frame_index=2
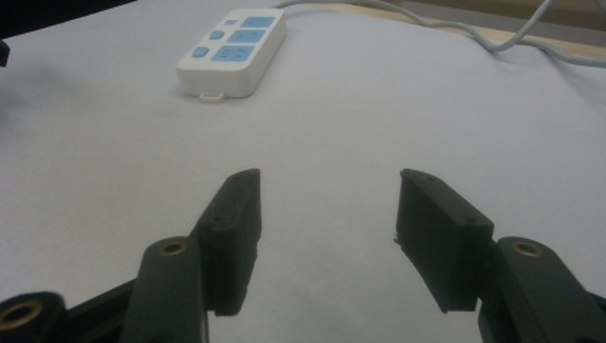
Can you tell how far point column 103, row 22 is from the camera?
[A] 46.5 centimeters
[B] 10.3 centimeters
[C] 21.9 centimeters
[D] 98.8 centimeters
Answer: A
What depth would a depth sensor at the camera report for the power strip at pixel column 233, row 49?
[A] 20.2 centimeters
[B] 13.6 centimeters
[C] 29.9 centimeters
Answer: C
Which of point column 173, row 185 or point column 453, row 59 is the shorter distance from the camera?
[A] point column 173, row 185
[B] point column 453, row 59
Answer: A
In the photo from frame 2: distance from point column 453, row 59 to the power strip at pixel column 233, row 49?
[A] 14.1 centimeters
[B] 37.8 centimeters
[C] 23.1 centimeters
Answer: C
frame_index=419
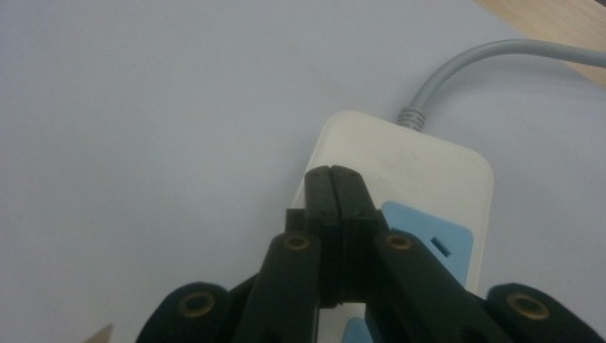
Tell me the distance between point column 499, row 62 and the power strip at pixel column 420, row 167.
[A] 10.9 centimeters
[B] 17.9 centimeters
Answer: A
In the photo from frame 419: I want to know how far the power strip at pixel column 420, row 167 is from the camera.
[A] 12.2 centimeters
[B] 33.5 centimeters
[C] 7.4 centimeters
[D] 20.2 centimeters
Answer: A
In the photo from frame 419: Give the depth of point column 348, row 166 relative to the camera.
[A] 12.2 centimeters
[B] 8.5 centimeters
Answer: A
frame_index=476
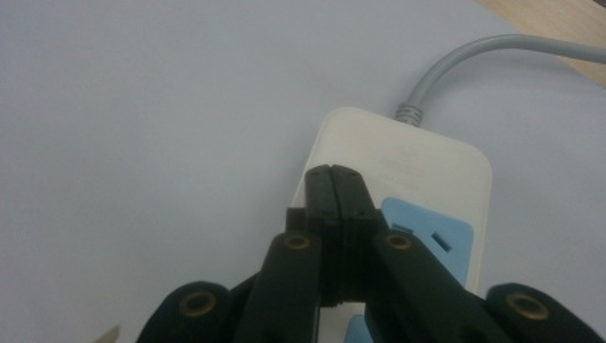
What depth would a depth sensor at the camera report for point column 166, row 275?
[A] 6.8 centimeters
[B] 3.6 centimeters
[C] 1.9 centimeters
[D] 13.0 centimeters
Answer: D
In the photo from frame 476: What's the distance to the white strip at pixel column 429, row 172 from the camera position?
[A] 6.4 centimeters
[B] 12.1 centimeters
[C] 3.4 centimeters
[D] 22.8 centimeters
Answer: B
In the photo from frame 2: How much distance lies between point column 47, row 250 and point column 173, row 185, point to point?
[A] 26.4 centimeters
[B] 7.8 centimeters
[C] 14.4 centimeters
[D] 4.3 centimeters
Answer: B
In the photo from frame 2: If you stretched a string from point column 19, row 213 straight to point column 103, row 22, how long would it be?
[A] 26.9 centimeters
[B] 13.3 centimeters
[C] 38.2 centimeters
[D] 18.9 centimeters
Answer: C
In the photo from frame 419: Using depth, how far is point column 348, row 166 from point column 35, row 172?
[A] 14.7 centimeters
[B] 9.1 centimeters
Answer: A
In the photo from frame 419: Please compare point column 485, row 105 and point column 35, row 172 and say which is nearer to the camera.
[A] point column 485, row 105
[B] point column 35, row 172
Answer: B
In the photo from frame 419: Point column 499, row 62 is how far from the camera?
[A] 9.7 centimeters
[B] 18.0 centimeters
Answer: B
